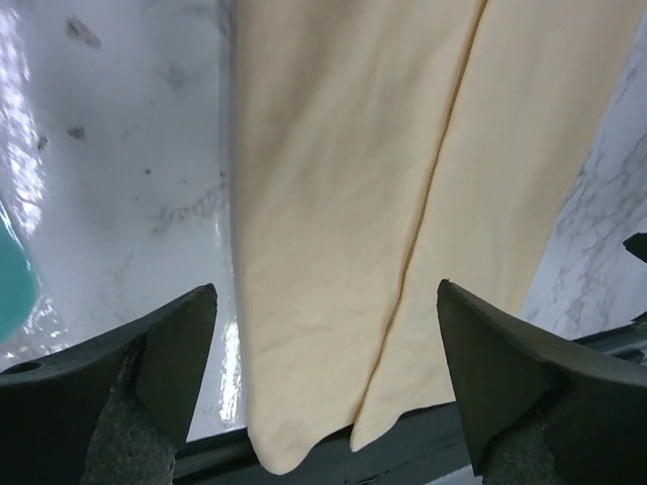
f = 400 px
spatial distance the spot at (363, 337) to the spot at (270, 34) (cm): 19
the spot at (71, 269) camera depth (cm): 16
farther target (the spot at (194, 40), the spot at (531, 287)): spot at (531, 287)
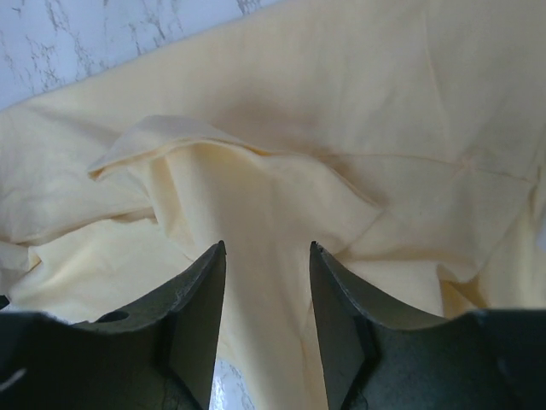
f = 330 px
spatial distance the spot at (124, 292) to the spot at (125, 265) (cm): 3
the spot at (438, 140) camera depth (cm): 18
farther target (the spot at (409, 266), the spot at (124, 292)): spot at (124, 292)
